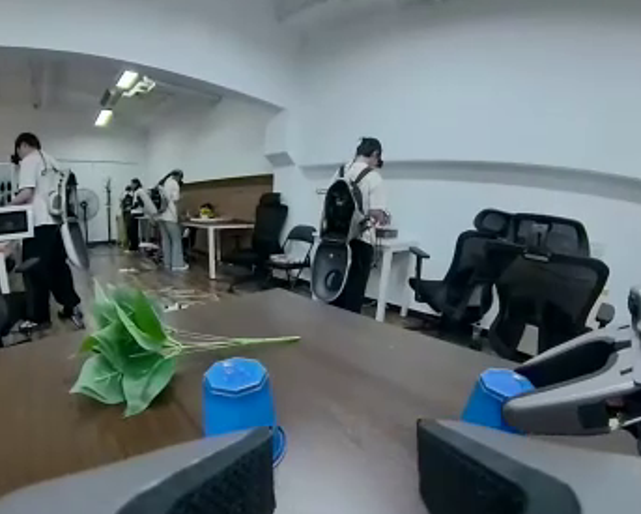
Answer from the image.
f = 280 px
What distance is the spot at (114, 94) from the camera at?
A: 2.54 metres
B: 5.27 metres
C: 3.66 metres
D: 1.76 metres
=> C
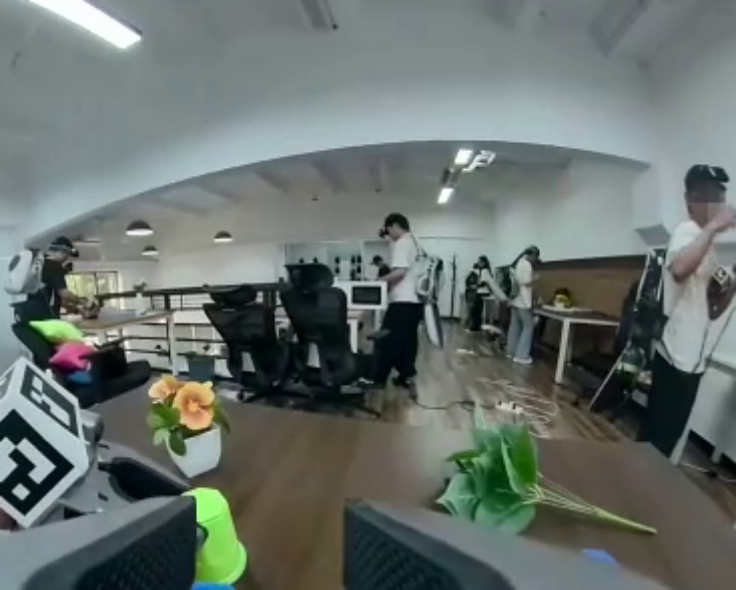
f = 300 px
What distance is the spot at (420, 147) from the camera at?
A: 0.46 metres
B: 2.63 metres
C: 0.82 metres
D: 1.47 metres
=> B
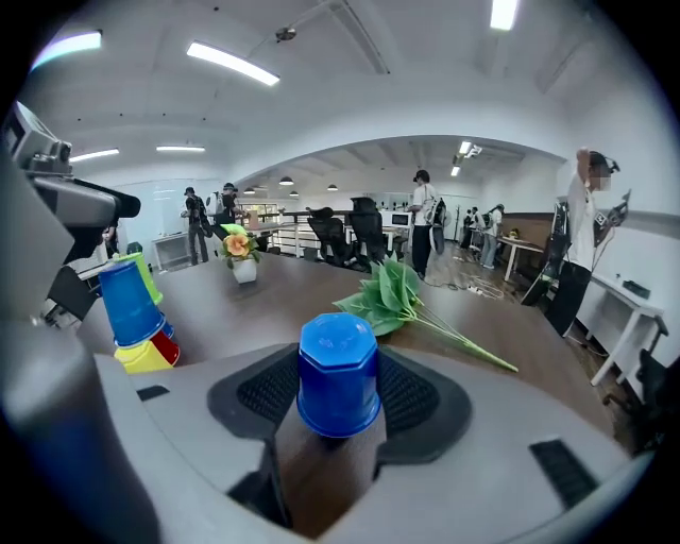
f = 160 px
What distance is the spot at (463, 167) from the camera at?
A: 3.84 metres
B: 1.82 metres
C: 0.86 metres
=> A
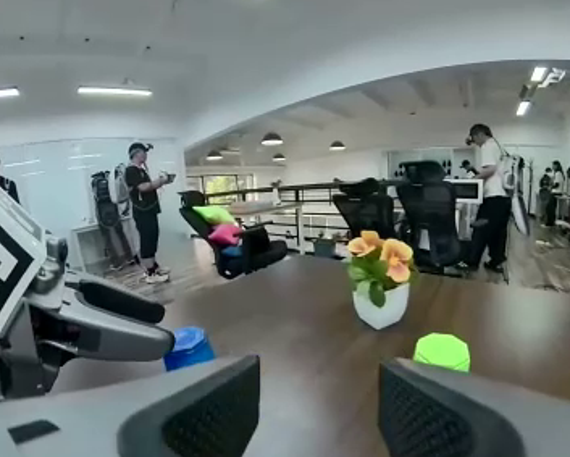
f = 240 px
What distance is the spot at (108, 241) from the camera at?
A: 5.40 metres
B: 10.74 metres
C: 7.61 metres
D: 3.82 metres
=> D
